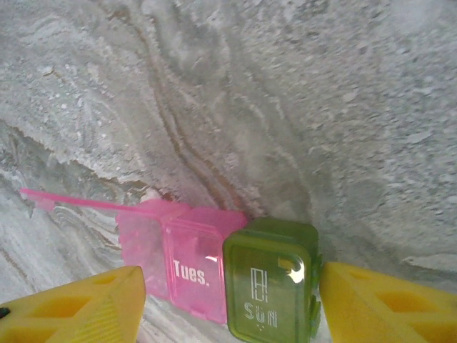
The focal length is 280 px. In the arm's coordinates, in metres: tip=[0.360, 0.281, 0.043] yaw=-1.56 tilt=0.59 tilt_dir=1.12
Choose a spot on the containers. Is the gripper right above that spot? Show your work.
Containers: at (228, 274)
Spot straight below the gripper: (232, 277)
Gap right in the picture ≈ -0.001 m
Gap up in the picture ≈ 0.001 m
Picture right, in the arm's axes = (cos(yaw), sin(yaw)) = (cos(-1.56), sin(-1.56)) = (0.011, -1.000)
Picture up, in the arm's axes = (-sin(yaw), cos(yaw)) = (1.000, 0.011)
Move = gap right × picture right + gap up × picture up = -0.001 × (0.011, -1.000) + 0.001 × (1.000, 0.011) = (0.001, 0.001) m
Goal = tip + move = (0.360, 0.281) + (0.001, 0.001) = (0.361, 0.282) m
Distance to move = √(0.001² + 0.001²) = 0.001 m
Lined up (within 0.02 m)? 0.001 < 0.02, so yes
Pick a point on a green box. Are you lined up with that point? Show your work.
Green box: at (271, 281)
Spot straight below the gripper: (232, 277)
Gap right in the picture ≈ 0.014 m
Gap up in the picture ≈ 0.002 m
Picture right, in the arm's axes = (cos(yaw), sin(yaw)) = (cos(-1.56), sin(-1.56)) = (0.011, -1.000)
Picture up, in the arm's axes = (-sin(yaw), cos(yaw)) = (1.000, 0.011)
Move = gap right × picture right + gap up × picture up = 0.014 × (0.011, -1.000) + 0.002 × (1.000, 0.011) = (0.002, -0.014) m
Goal = tip + move = (0.360, 0.281) + (0.002, -0.014) = (0.362, 0.267) m
Distance to move = √(0.002² + (-0.014)²) = 0.014 m
Lined up (within 0.02 m)? 0.014 < 0.02, so yes
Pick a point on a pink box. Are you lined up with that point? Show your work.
Pink box: at (189, 268)
Spot straight below the gripper: (232, 277)
Gap right in the picture ≈ -0.019 m
Gap up in the picture ≈ -0.003 m
Picture right, in the arm's axes = (cos(yaw), sin(yaw)) = (cos(-1.56), sin(-1.56)) = (0.011, -1.000)
Picture up, in the arm's axes = (-sin(yaw), cos(yaw)) = (1.000, 0.011)
Move = gap right × picture right + gap up × picture up = -0.019 × (0.011, -1.000) + (-0.003) × (1.000, 0.011) = (-0.003, 0.019) m
Goal = tip + move = (0.360, 0.281) + (-0.003, 0.019) = (0.357, 0.300) m
Distance to move = √((-0.003)² + 0.019²) = 0.019 m
Lined up (within 0.02 m)? 0.019 < 0.02, so yes
